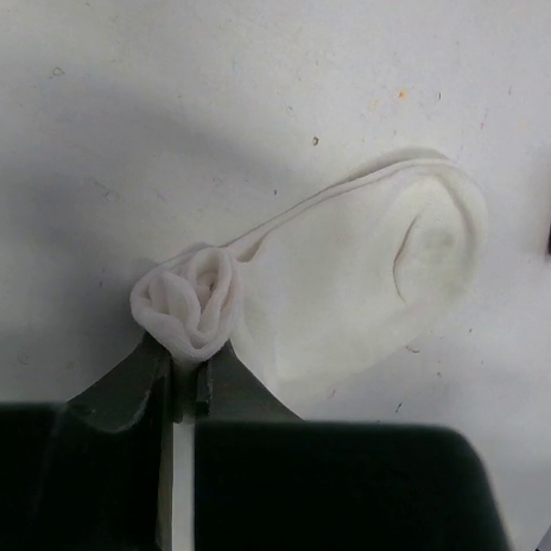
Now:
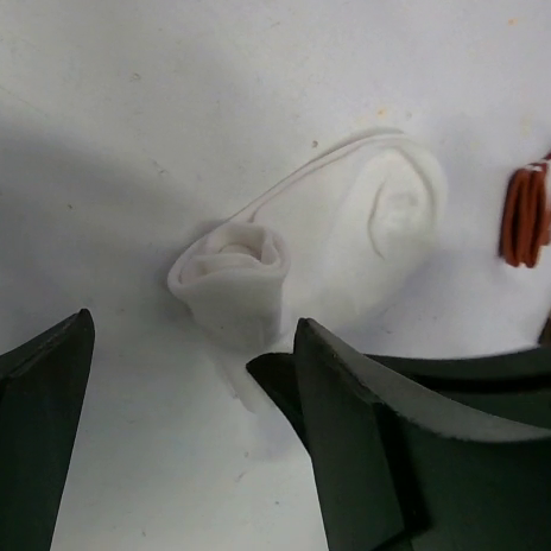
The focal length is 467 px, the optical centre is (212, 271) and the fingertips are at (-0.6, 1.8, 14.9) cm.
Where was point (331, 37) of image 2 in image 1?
[335, 1]
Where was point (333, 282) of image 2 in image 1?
[344, 325]
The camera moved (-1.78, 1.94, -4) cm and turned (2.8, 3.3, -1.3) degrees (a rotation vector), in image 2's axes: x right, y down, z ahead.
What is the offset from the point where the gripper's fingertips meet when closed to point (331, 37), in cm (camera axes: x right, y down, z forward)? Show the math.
In image 1: (335, 1)
Lens distortion: small
With the camera's turn undone = (335, 1) rotated by (-2.8, -3.3, 1.3) degrees = (309, 36)
Parallax in x = 309 − 331 = -22 px
Pixels from centre = 309 − 212 = 97 px
Depth = (focal length × move right − pixels from centre × move ahead) / parallax = (467 × (-1.78) − 97 × (-4)) / (-22) = (-831.26 − (-388)) / (-22) = -443.26 / (-22) = 20.1 cm
Right of the camera ≈ 5.2 cm
Down from the camera ≈ -10.2 cm
From the fingertips = (right, down, depth) − fingertips = (5.2, -10.2, 20.1) − (-0.6, 1.8, 14.9) = (5.8, -12.0, 5.2) cm
Between the fingers? no
